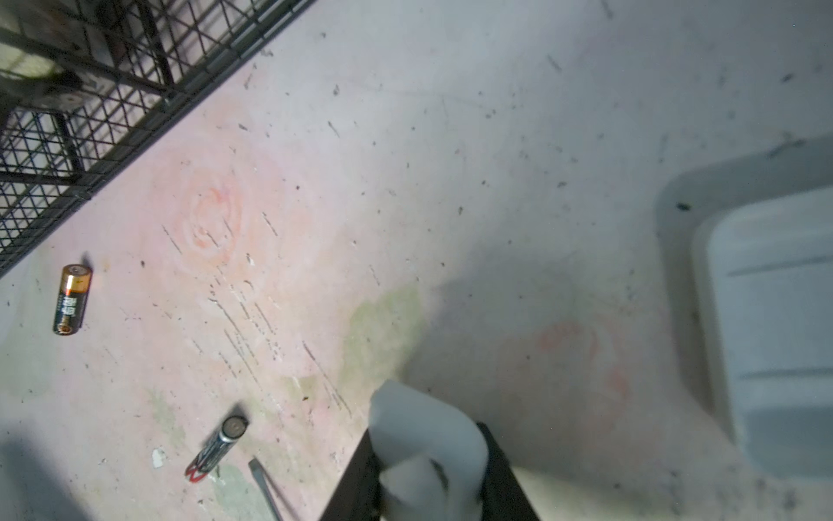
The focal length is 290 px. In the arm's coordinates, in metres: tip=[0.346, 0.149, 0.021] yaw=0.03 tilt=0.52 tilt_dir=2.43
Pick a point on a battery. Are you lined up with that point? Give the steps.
Battery: at (76, 275)
Spot straight below the gripper: (420, 440)
Error right in the picture ≈ -0.202 m
Error up in the picture ≈ 0.041 m
Picture right, in the arm's axes = (cos(yaw), sin(yaw)) = (cos(0.03), sin(0.03)) = (1.000, 0.030)
Picture up, in the arm's axes = (-sin(yaw), cos(yaw)) = (-0.030, 1.000)
Move = error right · picture right + error up · picture up = -0.202 · (1.000, 0.030) + 0.041 · (-0.030, 1.000) = (-0.203, 0.035) m
Target = tip + move = (0.346, 0.149) + (-0.203, 0.035) = (0.143, 0.184) m
Length of the move = √((-0.203)² + 0.035²) = 0.206 m
Lined up (within 0.02 m)? 0.206 ≥ 0.02, so no
